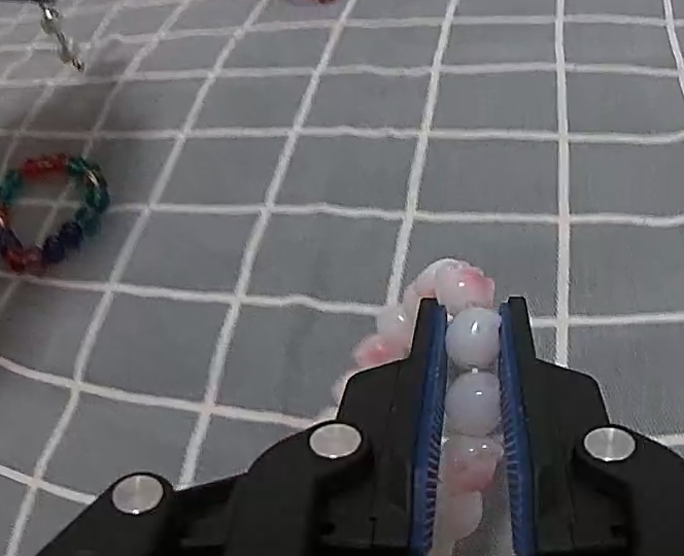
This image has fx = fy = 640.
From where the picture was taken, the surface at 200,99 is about 263 mm away.
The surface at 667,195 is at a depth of 185 mm.
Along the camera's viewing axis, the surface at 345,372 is 176 mm out.
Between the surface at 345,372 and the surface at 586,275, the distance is 76 mm.
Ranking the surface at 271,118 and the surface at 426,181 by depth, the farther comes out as the surface at 271,118.
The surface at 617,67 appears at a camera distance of 222 mm.
